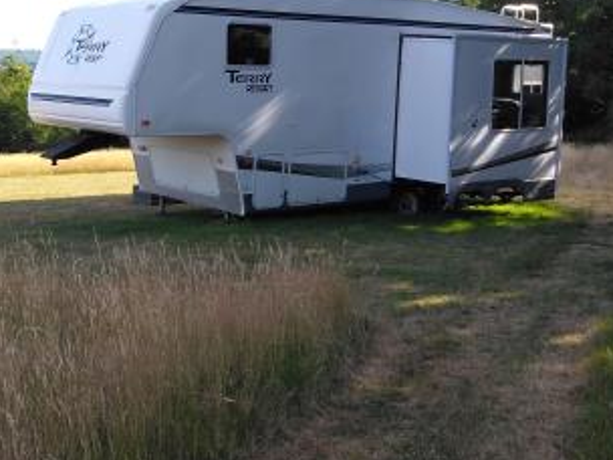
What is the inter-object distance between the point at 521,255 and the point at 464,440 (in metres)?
5.67

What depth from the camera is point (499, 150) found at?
43.2ft

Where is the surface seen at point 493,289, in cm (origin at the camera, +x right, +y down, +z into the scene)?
(170, 54, 846)

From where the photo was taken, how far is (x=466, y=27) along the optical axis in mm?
13848

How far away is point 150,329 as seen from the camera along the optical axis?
4.98 metres

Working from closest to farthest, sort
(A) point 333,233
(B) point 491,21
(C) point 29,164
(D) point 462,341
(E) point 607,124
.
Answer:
(D) point 462,341
(A) point 333,233
(B) point 491,21
(C) point 29,164
(E) point 607,124

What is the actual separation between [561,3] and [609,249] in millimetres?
25602

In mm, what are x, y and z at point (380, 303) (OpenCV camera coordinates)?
(620, 620, 7801)

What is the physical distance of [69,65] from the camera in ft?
39.2

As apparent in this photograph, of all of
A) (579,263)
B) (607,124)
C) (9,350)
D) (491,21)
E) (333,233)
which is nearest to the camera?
(9,350)

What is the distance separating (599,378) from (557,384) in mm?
259

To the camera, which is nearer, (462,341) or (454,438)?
(454,438)

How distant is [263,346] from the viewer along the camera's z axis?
5.36 metres

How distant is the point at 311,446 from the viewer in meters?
4.65

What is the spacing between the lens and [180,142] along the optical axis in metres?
12.6

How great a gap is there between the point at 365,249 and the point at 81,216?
5007mm

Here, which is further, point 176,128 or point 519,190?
point 519,190

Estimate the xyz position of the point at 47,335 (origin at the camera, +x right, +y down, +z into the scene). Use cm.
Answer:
(-145, 59, 499)

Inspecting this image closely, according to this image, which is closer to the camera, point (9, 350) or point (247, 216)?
point (9, 350)

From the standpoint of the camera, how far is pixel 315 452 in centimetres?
459

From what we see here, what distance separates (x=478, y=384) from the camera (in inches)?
224

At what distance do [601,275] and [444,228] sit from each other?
322cm

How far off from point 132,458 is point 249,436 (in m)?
0.78
